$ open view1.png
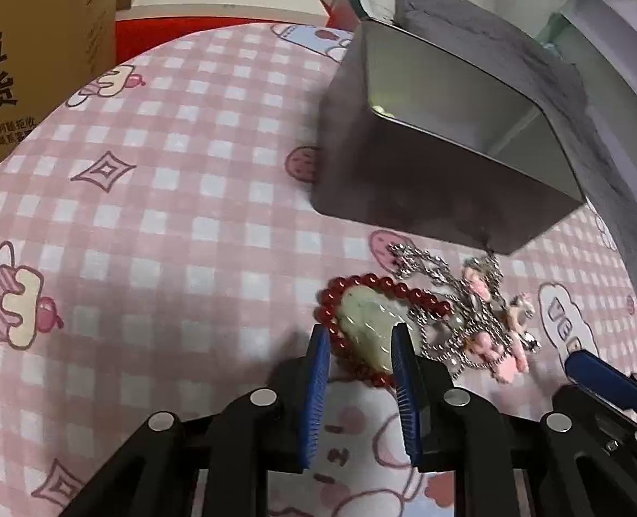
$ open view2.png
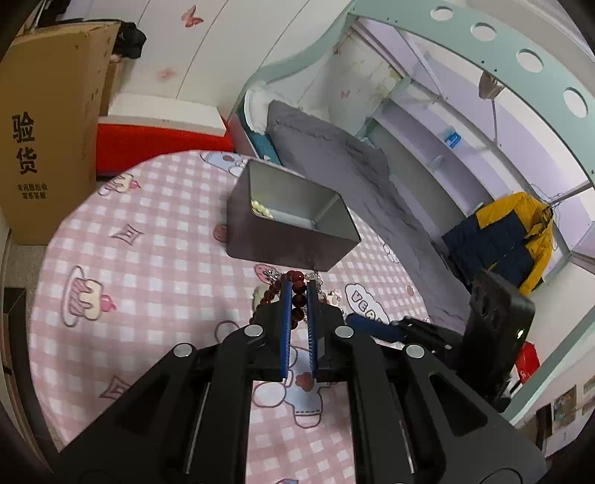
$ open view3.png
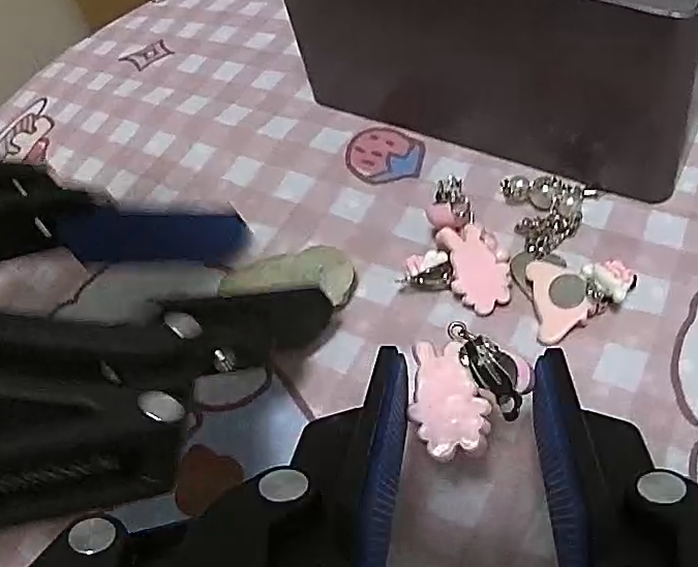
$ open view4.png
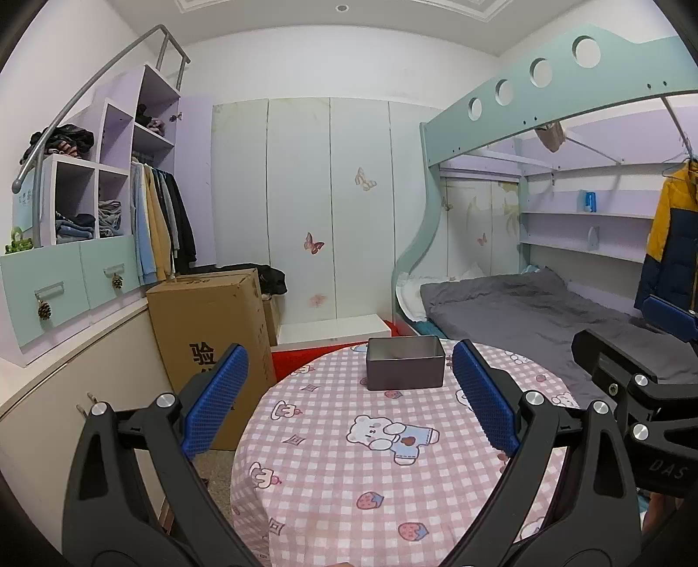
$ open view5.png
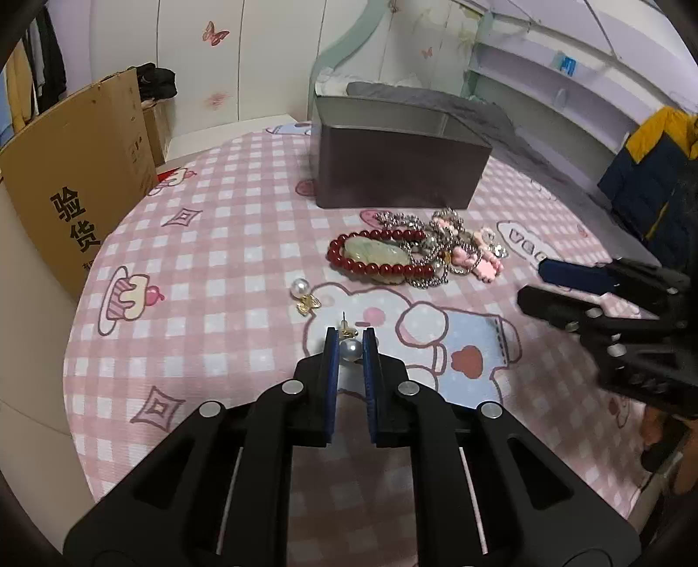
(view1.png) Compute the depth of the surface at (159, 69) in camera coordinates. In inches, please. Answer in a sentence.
Relative to the camera, the surface at (159, 69) sits at a depth of 6.9 in.

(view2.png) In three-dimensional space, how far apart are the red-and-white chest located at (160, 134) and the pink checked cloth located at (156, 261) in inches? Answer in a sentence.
The distance of the red-and-white chest located at (160, 134) from the pink checked cloth located at (156, 261) is about 37.1 in.

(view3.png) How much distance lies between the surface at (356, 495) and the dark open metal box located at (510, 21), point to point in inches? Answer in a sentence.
The estimated distance from the dark open metal box located at (510, 21) to the surface at (356, 495) is 5.1 in.

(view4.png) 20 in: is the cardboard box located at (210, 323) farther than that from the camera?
Yes

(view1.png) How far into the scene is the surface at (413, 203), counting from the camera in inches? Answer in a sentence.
The depth of the surface at (413, 203) is 6.1 in.

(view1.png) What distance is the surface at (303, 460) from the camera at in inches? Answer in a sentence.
In camera coordinates, the surface at (303, 460) has a depth of 2.6 in.

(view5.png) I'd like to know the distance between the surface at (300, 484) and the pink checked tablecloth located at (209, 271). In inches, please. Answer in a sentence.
distance from the surface at (300, 484) to the pink checked tablecloth located at (209, 271) is roughly 5.1 in

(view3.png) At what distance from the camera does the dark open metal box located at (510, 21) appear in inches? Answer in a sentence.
Looking through the camera, the dark open metal box located at (510, 21) is about 6.2 in away.

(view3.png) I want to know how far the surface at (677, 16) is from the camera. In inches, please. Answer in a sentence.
The surface at (677, 16) appears at a camera distance of 5.0 in.

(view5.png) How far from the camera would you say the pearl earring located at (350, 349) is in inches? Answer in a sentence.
From the lens, the pearl earring located at (350, 349) is about 4.7 in away.

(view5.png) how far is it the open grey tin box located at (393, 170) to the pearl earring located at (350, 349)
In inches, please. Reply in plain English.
Straight-line distance, the open grey tin box located at (393, 170) to the pearl earring located at (350, 349): 5.2 in.

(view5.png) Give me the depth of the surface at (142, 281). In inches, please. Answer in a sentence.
The surface at (142, 281) has a depth from the camera of 5.3 in.

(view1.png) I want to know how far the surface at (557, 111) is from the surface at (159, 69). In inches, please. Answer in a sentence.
The Euclidean distance from the surface at (557, 111) to the surface at (159, 69) measures 48.7 in.

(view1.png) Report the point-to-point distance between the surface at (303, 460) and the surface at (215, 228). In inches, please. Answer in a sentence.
The distance of the surface at (303, 460) from the surface at (215, 228) is about 4.2 in.

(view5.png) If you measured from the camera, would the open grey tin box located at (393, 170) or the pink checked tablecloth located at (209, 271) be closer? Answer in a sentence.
Between the open grey tin box located at (393, 170) and the pink checked tablecloth located at (209, 271), the lens is nearest to the pink checked tablecloth.

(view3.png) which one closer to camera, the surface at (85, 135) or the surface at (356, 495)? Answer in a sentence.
Between the surface at (85, 135) and the surface at (356, 495), the one that comes first in depth is the surface at (356, 495).

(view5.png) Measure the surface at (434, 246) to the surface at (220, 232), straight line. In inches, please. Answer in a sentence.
The distance separating the surface at (434, 246) and the surface at (220, 232) is roughly 5.8 in.

